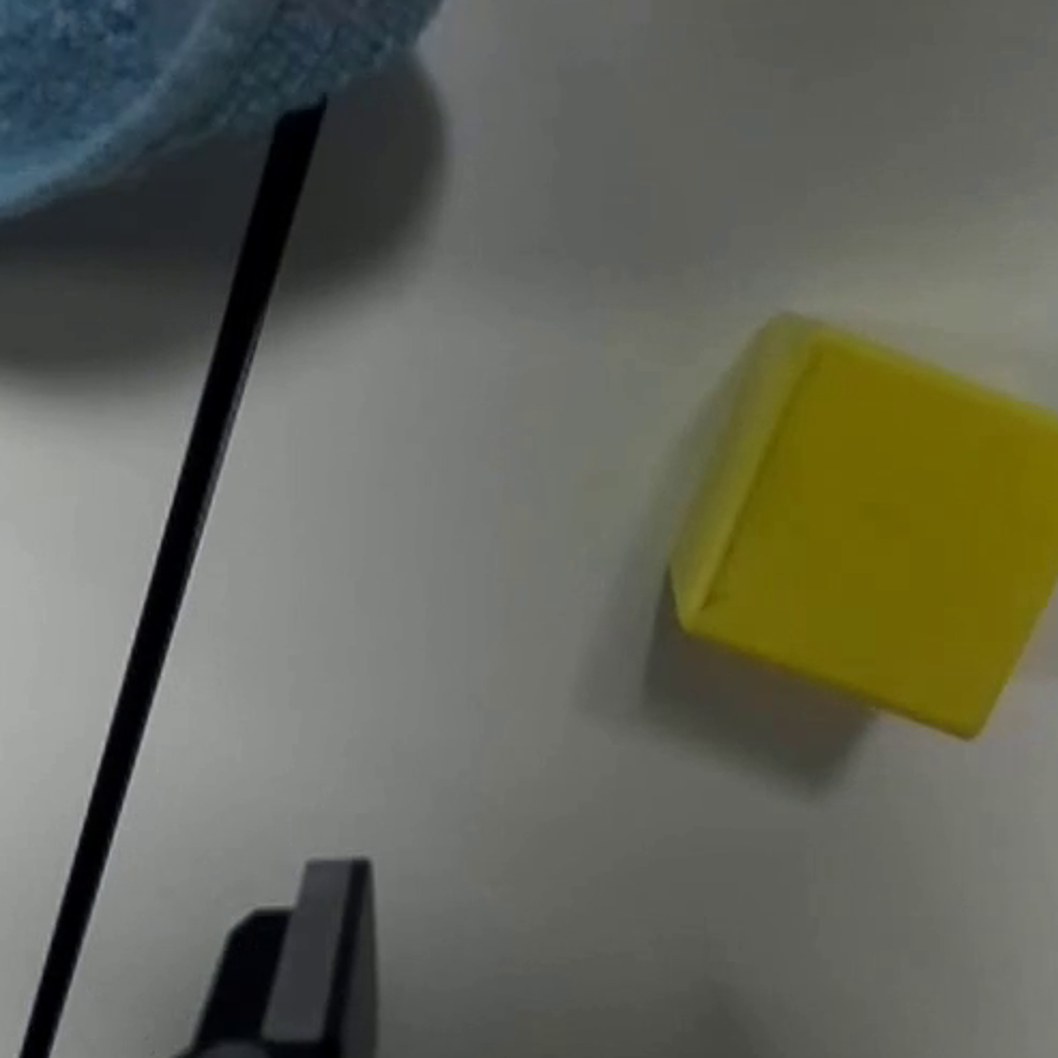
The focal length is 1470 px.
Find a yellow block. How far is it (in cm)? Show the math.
Position in the image: (906, 537)
Edge pixels: (810, 683), (939, 367)
Apparent span = √((939 − 810)² + (683 − 367)²) = 341 px
True span ≈ 4.9 cm
Depth = focal length × true span ÷ apparent span = 1470 × 4.9 ÷ 341 = 21.1 cm
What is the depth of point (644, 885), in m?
0.292
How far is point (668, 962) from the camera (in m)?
0.296
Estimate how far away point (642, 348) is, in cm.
26.1
